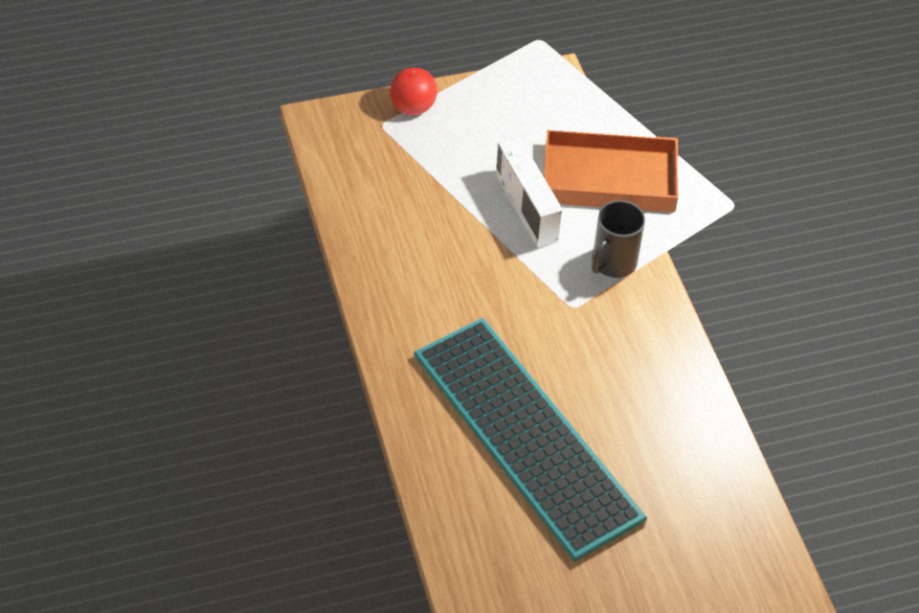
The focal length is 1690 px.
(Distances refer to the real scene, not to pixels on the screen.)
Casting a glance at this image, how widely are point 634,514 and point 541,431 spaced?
0.636 feet

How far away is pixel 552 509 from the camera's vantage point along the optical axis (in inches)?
96.53

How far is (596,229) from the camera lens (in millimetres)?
2703

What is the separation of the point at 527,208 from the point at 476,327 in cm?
24.0

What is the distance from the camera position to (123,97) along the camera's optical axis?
3852mm

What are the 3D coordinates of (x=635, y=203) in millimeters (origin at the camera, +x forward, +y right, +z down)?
(2829, 295, -173)

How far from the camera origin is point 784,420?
3352 millimetres

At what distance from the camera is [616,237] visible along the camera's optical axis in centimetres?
266.9

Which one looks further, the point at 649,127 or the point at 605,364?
the point at 649,127

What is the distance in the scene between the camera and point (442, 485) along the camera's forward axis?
98.08 inches

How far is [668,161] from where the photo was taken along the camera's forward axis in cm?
290.8

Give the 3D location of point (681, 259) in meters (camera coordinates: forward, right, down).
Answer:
(3.603, 0.474, -0.101)

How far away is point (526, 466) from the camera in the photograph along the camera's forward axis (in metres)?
2.499

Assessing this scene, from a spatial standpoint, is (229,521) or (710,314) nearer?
(229,521)

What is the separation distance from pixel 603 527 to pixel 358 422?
0.971m

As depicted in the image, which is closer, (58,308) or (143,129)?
(58,308)

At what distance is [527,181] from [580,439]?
1.544 feet
